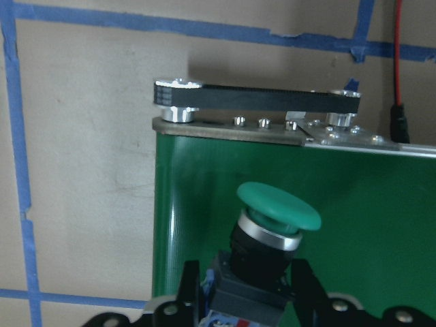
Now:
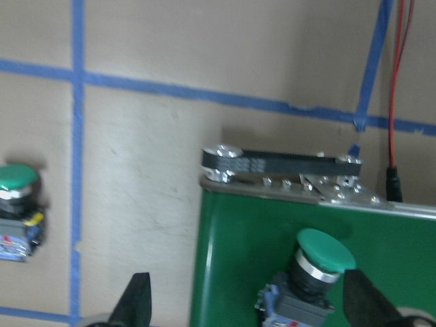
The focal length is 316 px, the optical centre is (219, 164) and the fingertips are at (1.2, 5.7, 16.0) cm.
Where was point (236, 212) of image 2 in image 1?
[200, 159]
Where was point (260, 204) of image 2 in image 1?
[229, 148]
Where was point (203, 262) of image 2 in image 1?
[163, 224]
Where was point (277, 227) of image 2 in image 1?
[253, 177]
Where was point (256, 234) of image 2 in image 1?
[226, 185]
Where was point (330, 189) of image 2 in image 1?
[321, 130]
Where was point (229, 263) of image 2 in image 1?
[195, 224]
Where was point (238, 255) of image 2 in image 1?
[205, 213]
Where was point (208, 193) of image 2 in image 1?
[161, 137]
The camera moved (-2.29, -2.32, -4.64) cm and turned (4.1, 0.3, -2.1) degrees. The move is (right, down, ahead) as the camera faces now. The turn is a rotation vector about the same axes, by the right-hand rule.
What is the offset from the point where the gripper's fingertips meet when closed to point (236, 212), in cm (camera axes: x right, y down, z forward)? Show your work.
Match in image 1: (200, 159)
Lens distortion: small
With the camera's turn undone = (200, 159) rotated by (-4.1, -0.3, 2.1) degrees = (198, 181)
Shift in x = 198 - 236 = -38 px
Pixels from centre = 198 - 219 = -21 px
Depth = (focal length · move right - pixels from centre · move ahead) / shift = (316 · (-2.29) - (-21) · (-4.64)) / (-38) = (-723.64 - 97.44) / (-38) = -821.08 / (-38) = 21.6 cm
Right of the camera = (x - centre x) · depth / focal length = (236 - 219) · 21.6 / 316 = 1.2 cm
Down from the camera = (y - centre y) · depth / focal length = (212 - 164) · 21.6 / 316 = 3.3 cm
Offset = (right, down, depth) - fingertips = (1.2, 3.3, 21.6) - (1.2, 5.7, 16.0) = (0.0, -2.4, 5.6) cm
Between the fingers? no
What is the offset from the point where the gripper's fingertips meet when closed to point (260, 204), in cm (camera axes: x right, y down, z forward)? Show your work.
Match in image 1: (229, 148)
Lens distortion: small
With the camera's turn undone = (229, 148) rotated by (-4.1, -0.3, 2.1) degrees = (227, 171)
Shift in x = 227 - 260 = -33 px
Pixels from centre = 227 - 219 = 8 px
Depth = (focal length · move right - pixels from centre · move ahead) / shift = (316 · (-2.29) - 8 · (-4.64)) / (-33) = (-723.64 - (-37.12)) / (-33) = -686.52 / (-33) = 20.8 cm
Right of the camera = (x - centre x) · depth / focal length = (260 - 219) · 20.8 / 316 = 2.7 cm
Down from the camera = (y - centre y) · depth / focal length = (204 - 164) · 20.8 / 316 = 2.6 cm
Offset = (right, down, depth) - fingertips = (2.7, 2.6, 20.8) - (1.2, 5.7, 16.0) = (1.5, -3.1, 4.8) cm
Between the fingers? no
